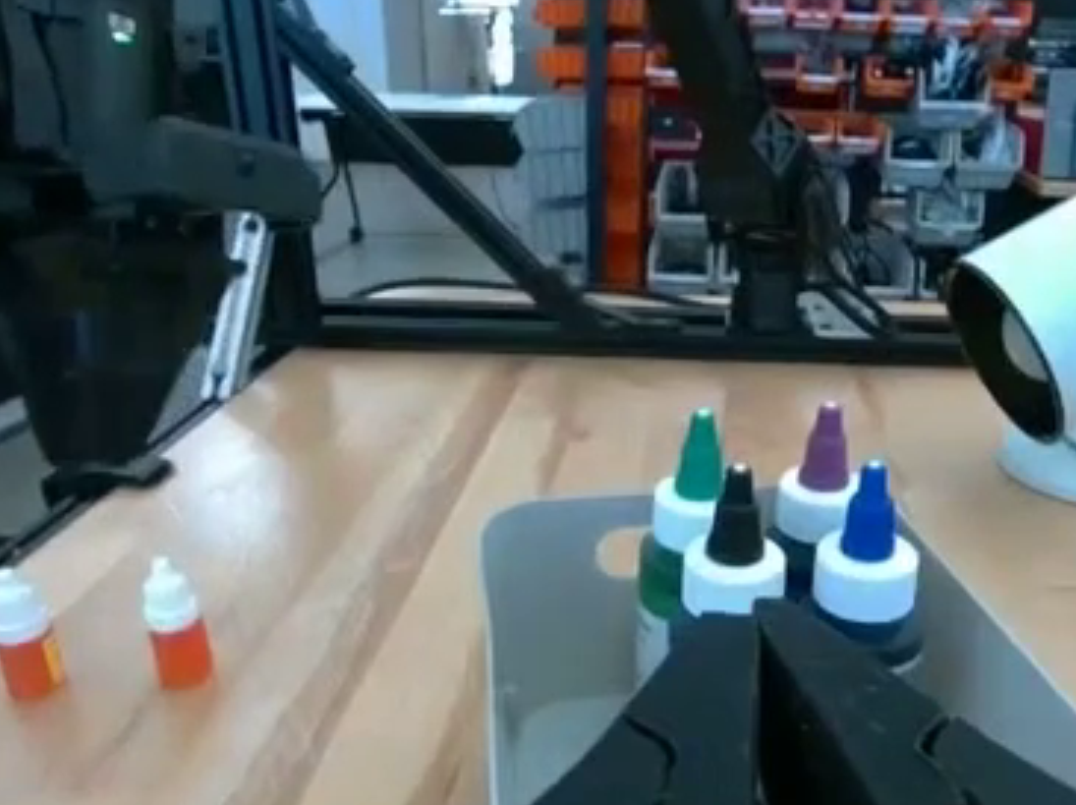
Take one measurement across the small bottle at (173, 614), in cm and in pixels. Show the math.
Real size ≈ 5.1 cm
Opposite edges: (161, 557), (190, 689)
Apparent size = √((190 - 161)² + (689 - 557)²) = 135 px
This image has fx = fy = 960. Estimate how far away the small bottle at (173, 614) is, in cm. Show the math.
Distance = focal length × real size / apparent size = 960 × 5.1 / 135 = 36.3 cm
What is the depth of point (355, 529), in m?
0.464
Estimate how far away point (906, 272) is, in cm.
217.6
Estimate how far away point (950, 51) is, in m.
1.979
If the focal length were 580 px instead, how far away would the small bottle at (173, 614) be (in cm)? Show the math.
Distance = focal length × real size / apparent size = 580 × 5.1 / 135 = 21.9 cm
